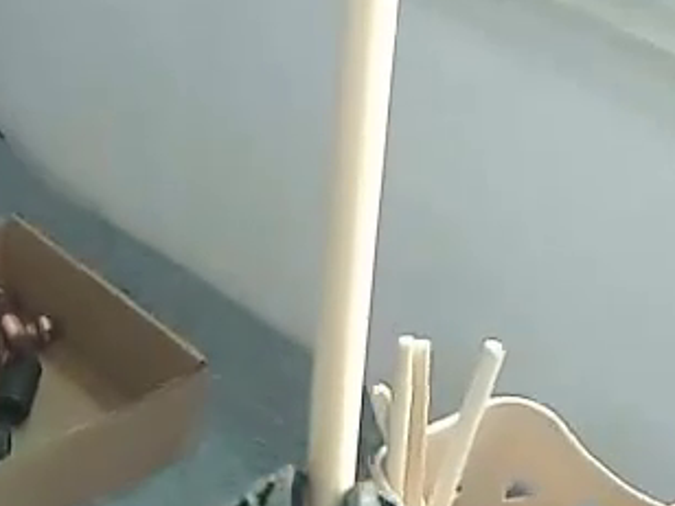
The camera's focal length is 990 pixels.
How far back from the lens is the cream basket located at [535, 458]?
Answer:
Roughly 30.7 centimetres.
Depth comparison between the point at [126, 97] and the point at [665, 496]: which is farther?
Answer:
The point at [126, 97].
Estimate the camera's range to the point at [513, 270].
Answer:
Roughly 49.6 centimetres.
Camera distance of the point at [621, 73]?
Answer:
Roughly 43.9 centimetres.
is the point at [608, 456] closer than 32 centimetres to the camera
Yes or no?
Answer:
No.
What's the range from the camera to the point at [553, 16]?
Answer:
Roughly 45.2 centimetres.
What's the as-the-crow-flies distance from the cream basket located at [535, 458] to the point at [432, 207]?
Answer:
Roughly 23.0 centimetres.
